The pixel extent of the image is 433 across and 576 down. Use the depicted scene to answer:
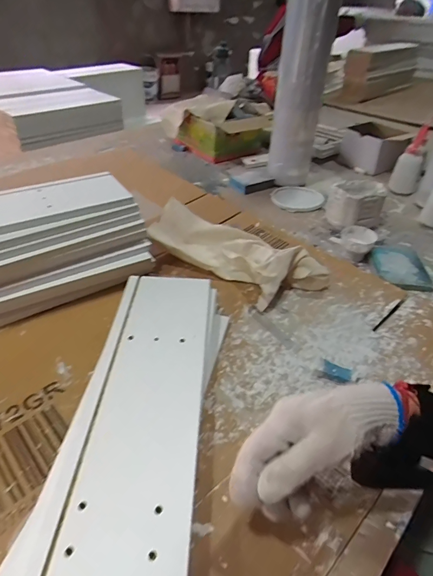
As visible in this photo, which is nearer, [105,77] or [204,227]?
[204,227]

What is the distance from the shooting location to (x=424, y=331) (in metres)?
0.552

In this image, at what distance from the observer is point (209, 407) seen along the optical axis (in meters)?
0.449

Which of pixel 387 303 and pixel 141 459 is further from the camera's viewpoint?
pixel 387 303

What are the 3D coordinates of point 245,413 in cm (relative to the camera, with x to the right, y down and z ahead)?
(3.6, 15.4, 44.4)

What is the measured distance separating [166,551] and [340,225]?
2.239 ft

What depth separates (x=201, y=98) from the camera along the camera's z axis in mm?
1125

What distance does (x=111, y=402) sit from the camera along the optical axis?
1.249 ft

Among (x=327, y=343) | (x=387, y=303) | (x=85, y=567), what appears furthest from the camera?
(x=387, y=303)

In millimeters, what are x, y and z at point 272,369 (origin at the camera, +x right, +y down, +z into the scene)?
(77, 111, 497)

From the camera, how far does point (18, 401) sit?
445 millimetres

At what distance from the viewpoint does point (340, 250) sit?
0.727 metres

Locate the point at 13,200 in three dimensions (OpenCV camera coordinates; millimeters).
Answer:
(-311, -134, 556)

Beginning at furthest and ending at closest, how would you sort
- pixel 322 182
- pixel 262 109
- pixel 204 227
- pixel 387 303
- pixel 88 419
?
pixel 262 109 > pixel 322 182 > pixel 204 227 > pixel 387 303 > pixel 88 419

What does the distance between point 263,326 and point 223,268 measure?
5.82 inches

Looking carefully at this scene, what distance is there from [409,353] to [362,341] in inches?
2.54

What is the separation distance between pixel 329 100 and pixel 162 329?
1664mm

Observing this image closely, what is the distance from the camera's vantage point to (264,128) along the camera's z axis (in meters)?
1.083

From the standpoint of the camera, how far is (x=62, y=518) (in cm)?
29.9

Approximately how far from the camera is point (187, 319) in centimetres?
47.6

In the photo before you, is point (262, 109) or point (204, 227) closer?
point (204, 227)

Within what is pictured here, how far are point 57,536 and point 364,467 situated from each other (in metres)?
0.261

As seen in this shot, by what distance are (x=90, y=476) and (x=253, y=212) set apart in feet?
2.183
